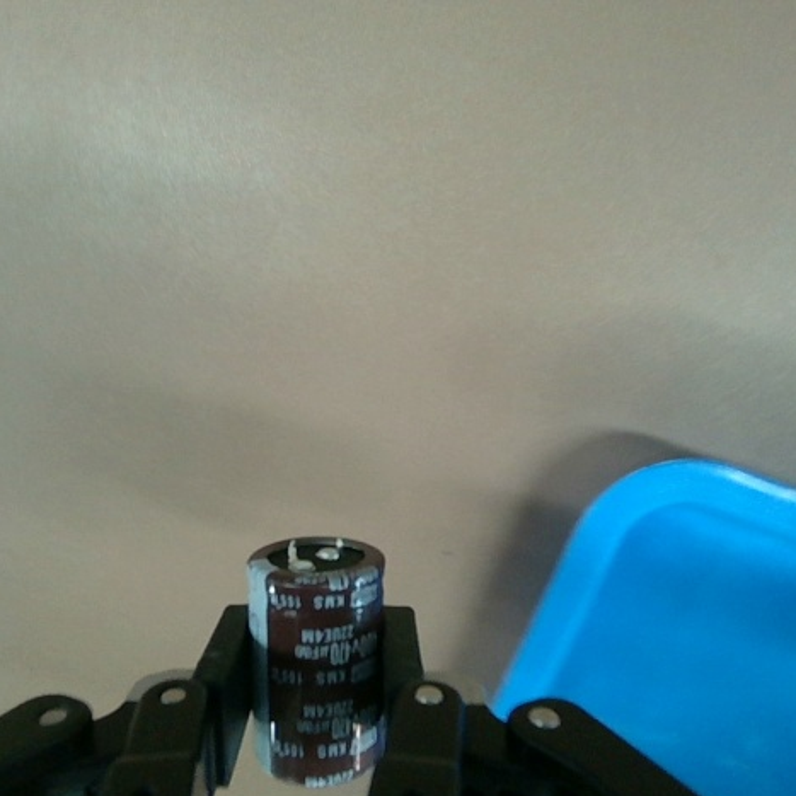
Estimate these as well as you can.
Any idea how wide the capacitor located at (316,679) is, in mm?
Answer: 27
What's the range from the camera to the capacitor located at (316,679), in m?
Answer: 0.134
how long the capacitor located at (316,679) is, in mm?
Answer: 52
